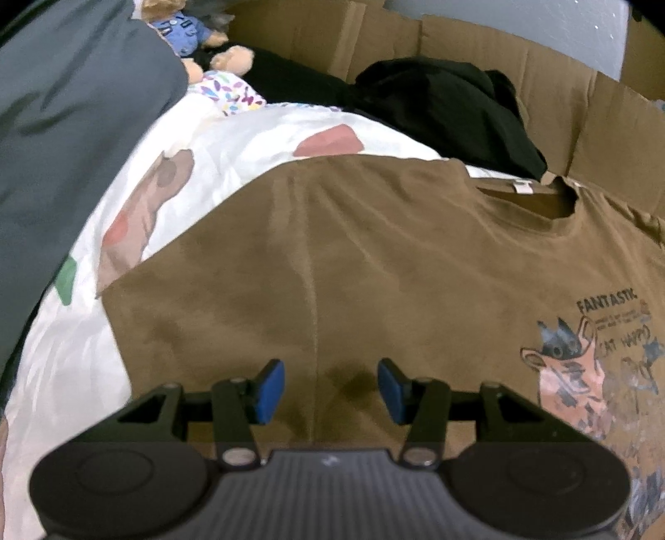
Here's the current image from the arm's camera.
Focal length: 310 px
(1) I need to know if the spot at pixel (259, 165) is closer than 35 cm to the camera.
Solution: yes
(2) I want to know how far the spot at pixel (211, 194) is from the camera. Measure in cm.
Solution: The camera sees the spot at pixel (211, 194) at a depth of 24.5 cm.
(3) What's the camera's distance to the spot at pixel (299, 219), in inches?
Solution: The depth of the spot at pixel (299, 219) is 8.9 in.
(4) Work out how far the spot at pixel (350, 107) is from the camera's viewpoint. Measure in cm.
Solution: The camera sees the spot at pixel (350, 107) at a depth of 38.3 cm.
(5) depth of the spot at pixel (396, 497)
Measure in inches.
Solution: The spot at pixel (396, 497) lies at roughly 1.8 in from the camera.
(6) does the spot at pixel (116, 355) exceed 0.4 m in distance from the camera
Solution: no
